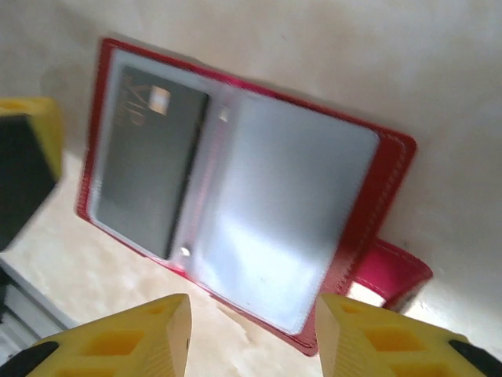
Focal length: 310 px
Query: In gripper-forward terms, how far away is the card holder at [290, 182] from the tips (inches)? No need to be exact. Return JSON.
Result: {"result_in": 2}
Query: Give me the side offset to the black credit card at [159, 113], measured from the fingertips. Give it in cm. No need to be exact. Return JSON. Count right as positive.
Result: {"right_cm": -4}
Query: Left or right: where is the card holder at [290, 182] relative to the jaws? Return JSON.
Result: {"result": "right"}
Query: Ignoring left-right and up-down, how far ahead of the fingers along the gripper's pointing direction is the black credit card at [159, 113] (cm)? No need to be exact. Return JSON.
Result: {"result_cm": 8}
